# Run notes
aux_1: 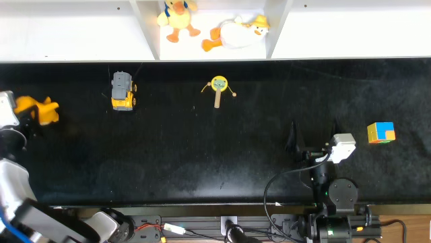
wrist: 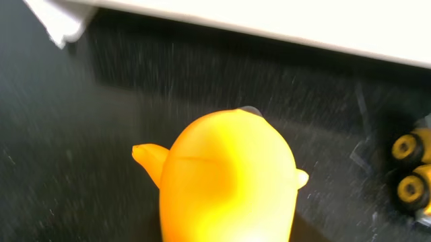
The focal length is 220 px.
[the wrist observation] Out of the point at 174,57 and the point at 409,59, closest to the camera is the point at 409,59.
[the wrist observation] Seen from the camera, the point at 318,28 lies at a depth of 7.1 inches.
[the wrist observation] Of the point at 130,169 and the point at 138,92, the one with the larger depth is the point at 138,92.
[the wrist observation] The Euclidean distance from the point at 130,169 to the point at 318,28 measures 8.4 inches.
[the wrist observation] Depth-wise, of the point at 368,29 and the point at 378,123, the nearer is the point at 368,29.
